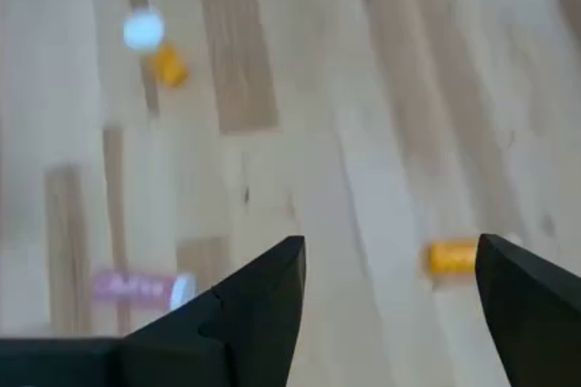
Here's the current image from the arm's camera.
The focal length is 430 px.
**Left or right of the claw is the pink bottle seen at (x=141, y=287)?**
Left!

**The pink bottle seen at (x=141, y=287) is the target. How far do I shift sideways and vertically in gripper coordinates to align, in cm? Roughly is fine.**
Shift 16 cm left and 12 cm down.

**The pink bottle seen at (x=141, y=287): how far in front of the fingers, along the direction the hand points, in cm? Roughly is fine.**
The pink bottle seen at (x=141, y=287): 16 cm.

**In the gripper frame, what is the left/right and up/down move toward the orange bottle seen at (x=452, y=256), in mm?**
Move 59 mm right and 102 mm down.

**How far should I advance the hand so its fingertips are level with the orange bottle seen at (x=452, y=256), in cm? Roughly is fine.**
17 cm along the approach axis.

